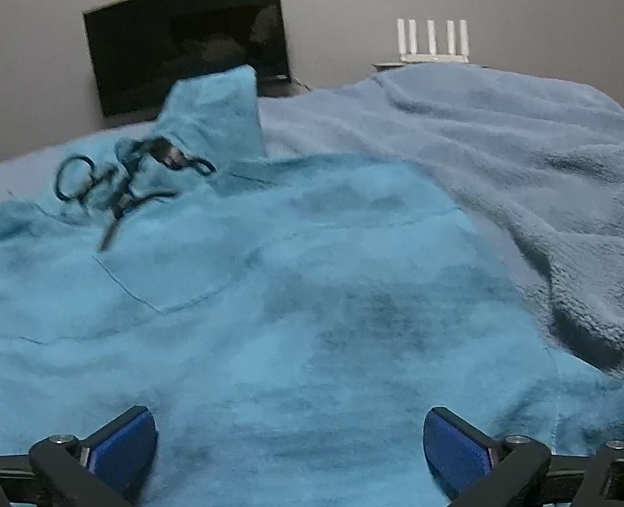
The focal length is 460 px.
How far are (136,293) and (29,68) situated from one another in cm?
208.6

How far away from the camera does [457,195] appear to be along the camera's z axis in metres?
0.369

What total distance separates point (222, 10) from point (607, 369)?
5.567ft

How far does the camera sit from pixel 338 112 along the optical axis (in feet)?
2.334

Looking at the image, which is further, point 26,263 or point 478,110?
point 478,110

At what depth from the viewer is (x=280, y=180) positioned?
1.396ft

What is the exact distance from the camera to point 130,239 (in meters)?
0.387

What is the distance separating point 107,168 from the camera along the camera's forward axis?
19.91 inches

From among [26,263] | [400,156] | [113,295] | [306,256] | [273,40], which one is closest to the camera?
[306,256]

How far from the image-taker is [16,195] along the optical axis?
0.565 metres

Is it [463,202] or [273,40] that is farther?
[273,40]

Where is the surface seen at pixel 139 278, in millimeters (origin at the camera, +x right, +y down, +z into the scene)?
(-124, 16, 314)

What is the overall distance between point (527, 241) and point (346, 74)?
1.598 m

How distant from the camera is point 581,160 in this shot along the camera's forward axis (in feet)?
1.152

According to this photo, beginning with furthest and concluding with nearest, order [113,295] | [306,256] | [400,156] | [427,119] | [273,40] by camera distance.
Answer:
[273,40], [427,119], [400,156], [113,295], [306,256]

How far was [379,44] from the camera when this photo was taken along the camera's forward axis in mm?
1660

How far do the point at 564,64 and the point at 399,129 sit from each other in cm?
157.7

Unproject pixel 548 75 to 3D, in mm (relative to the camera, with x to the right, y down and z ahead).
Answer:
(993, -770, 1641)

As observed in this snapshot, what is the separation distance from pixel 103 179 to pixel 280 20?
1.307m

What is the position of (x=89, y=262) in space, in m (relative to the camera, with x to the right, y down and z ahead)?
(-0.190, 0.004, 0.361)

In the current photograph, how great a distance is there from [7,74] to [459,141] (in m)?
2.184

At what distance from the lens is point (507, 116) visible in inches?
19.83

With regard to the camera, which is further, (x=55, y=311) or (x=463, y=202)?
(x=463, y=202)
